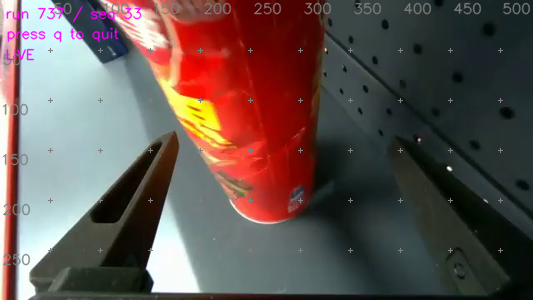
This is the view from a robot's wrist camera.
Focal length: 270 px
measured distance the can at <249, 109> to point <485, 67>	10 cm
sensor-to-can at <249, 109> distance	10 cm
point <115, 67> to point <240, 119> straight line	31 cm
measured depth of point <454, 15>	11 cm
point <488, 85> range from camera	11 cm
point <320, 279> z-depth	19 cm
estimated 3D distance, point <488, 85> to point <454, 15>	3 cm
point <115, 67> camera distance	34 cm
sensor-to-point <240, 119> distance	10 cm
